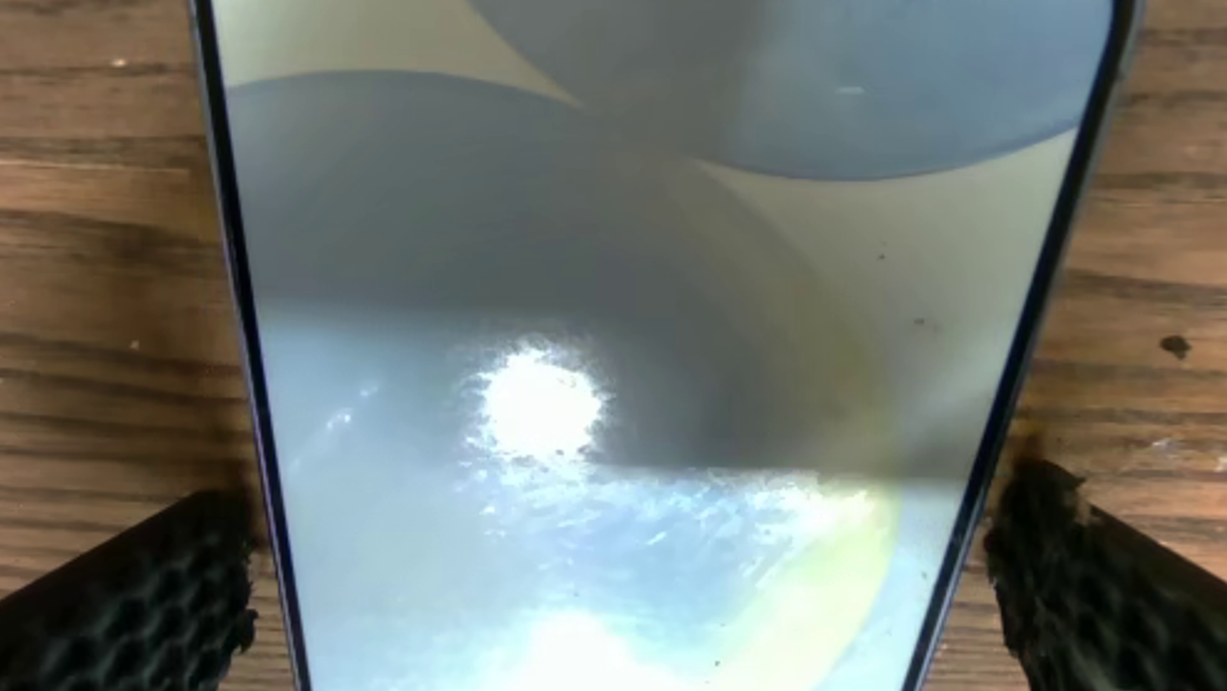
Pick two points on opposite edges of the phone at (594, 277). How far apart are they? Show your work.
Physical size ≈ 8.1 cm
Edge pixels: (232, 277), (1051, 277)
Apparent size = 1051 − 232 = 819 px
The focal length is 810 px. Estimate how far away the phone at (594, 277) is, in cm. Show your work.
Depth = focal length × physical size / apparent size = 810 × 8.1 / 819 = 8.0 cm
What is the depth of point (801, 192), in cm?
7.4
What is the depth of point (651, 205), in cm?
7.4
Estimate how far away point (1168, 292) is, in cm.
8.3
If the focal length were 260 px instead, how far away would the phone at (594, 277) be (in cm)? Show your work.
Depth = focal length × physical size / apparent size = 260 × 8.1 / 819 = 2.6 cm
